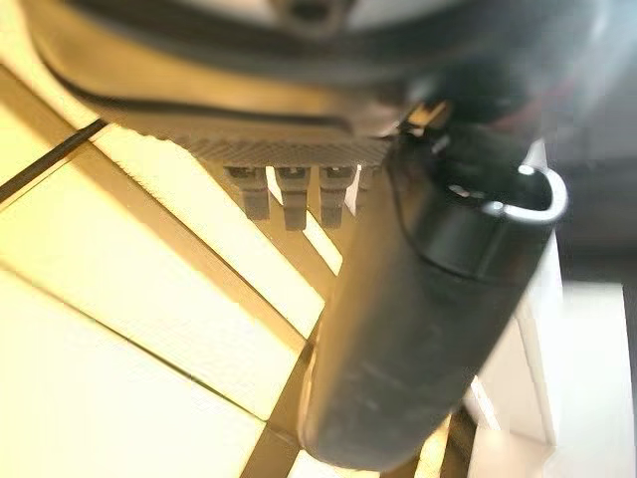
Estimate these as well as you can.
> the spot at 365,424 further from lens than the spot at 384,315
Yep
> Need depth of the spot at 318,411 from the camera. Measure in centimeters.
11.5 cm
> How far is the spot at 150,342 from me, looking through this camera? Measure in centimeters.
41.0 cm
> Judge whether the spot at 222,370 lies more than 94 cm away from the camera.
Nope
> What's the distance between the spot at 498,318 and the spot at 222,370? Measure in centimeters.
48.5 cm
